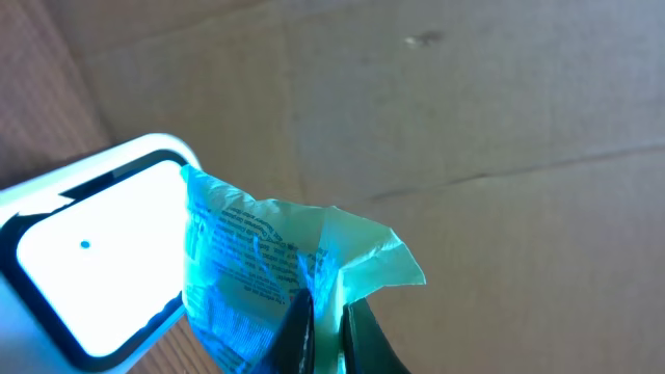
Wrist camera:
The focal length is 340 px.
Query: What's the distance from my viewpoint to the spot at pixel (x=302, y=141) in m? Tell me briefly.
Result: Around 0.232 m.
Query: Quick sanity check: the spot at pixel (x=183, y=108) more than 0.48 m out from the camera? Answer yes or no.
Result: no
Query: Range to the spot at pixel (x=544, y=54) in m? Tell me briefly.
Result: About 0.197 m.
